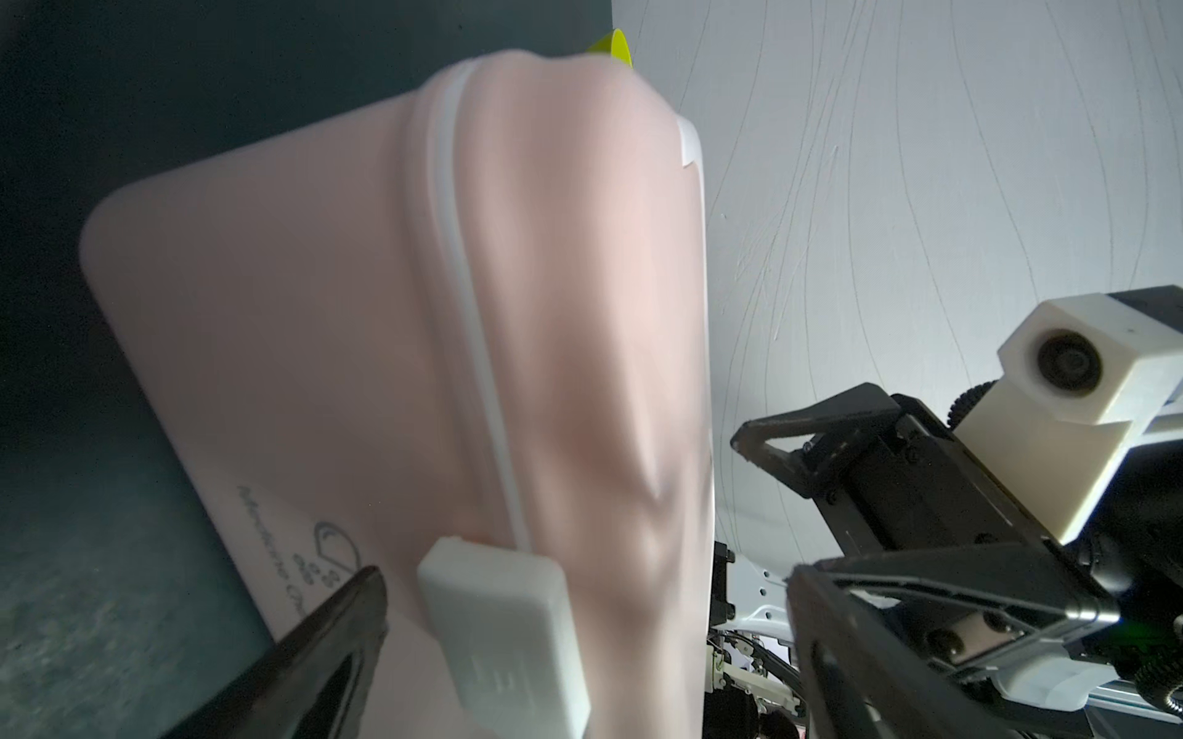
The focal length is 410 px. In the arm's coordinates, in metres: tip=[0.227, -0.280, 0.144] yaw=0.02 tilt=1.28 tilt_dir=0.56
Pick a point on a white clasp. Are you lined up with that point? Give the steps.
White clasp: pixel (505, 594)
Where the gripper would land if lowered straight down: (310, 545)
Offset right in the picture ≈ -0.013 m (as if seen from straight overhead; perspective puts the point's pixel right of the landing spot)
Offset up in the picture ≈ 0.004 m
Picture right, in the arm's axes = (cos(yaw), sin(yaw)) = (cos(0.02), sin(0.02)) = (1.000, 0.020)
Picture up, in the arm's axes = (-sin(yaw), cos(yaw)) = (-0.020, 1.000)
Move = offset right × picture right + offset up × picture up = -0.013 × (1.000, 0.020) + 0.004 × (-0.020, 1.000) = (-0.013, 0.004) m
New position = tip + move = (0.227, -0.280) + (-0.013, 0.004) = (0.214, -0.276) m
Length of the move = √((-0.013)² + 0.004²) = 0.014 m
Lined up (within 0.02 m)? 0.014 < 0.02, so yes
